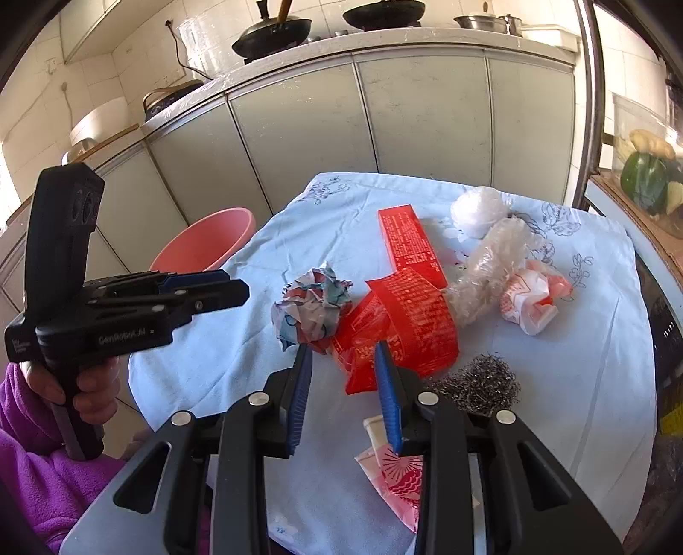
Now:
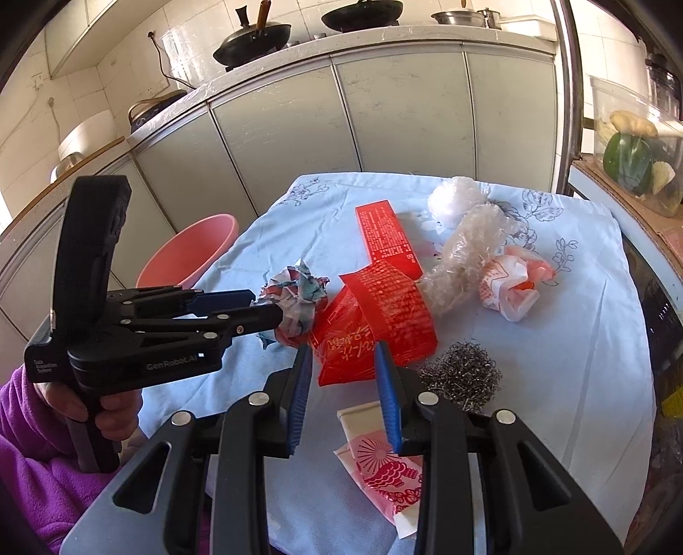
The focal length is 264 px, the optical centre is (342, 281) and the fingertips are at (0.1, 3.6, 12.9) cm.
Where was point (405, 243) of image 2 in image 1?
[429, 251]
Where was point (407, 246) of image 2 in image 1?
[431, 254]
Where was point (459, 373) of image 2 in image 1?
[482, 385]
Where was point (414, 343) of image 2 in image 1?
[439, 353]
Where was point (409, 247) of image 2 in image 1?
[433, 255]
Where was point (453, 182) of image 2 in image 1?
[478, 192]
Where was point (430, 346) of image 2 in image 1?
[452, 356]
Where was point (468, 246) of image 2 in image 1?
[495, 260]
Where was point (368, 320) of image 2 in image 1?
[396, 329]
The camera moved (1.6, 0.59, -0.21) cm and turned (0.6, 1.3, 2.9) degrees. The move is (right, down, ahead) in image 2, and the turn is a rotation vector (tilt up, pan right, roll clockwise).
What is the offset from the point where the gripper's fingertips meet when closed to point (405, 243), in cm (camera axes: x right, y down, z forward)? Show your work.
Same point in image 1: (429, 251)
Lens distortion: too large to triangulate
Depth ~ 24.5 cm
Right of the camera ~ 6.0 cm
Down from the camera ~ -3.6 cm
From the fingertips = (right, down, depth) - fingertips = (6.0, -3.6, 24.5) - (0.1, 3.6, 12.9) = (5.9, -7.2, 11.6) cm
Between the fingers? no
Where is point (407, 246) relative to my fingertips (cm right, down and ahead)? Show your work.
Same point in image 1: (431, 254)
Lens distortion: too large to triangulate
Depth ~ 24.2 cm
Right of the camera ~ 6.2 cm
Down from the camera ~ -3.3 cm
From the fingertips = (right, down, depth) - fingertips = (6.2, -3.3, 24.2) - (0.1, 3.6, 12.9) = (6.1, -6.9, 11.3) cm
Between the fingers? no
